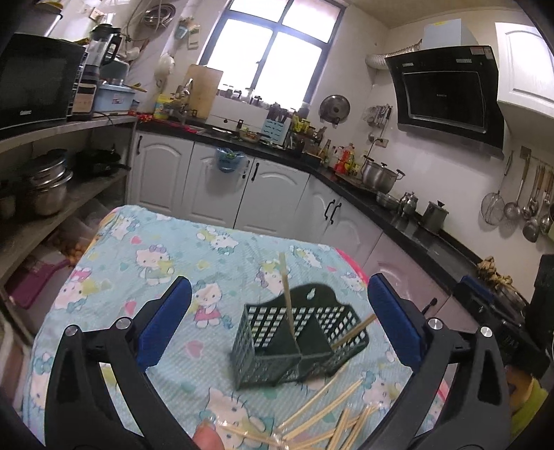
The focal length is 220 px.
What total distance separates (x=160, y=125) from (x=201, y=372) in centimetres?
134.0

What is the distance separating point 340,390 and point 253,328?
0.192 metres

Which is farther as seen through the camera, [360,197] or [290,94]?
[290,94]

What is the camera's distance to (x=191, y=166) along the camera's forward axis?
4.150 ft

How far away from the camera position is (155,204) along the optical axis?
1.321 metres

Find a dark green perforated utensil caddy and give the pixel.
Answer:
(298, 344)

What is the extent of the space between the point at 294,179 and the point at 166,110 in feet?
3.896

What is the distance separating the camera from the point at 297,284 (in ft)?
1.668

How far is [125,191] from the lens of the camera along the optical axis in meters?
1.170

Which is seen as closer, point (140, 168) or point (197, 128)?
point (140, 168)

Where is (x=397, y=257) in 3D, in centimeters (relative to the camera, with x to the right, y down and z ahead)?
(43.0, 11.9, 67.9)

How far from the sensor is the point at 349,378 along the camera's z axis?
29.8cm

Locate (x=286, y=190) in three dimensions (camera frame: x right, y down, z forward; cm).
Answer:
(6.8, -23.9, 147.9)

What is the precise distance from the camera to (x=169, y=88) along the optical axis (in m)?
1.381

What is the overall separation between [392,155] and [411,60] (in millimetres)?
765

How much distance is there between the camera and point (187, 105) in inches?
54.73

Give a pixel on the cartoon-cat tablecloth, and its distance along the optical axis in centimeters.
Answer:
(145, 263), 38.3 centimeters

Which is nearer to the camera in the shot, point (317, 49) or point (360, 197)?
point (360, 197)

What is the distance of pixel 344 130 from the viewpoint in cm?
186.3
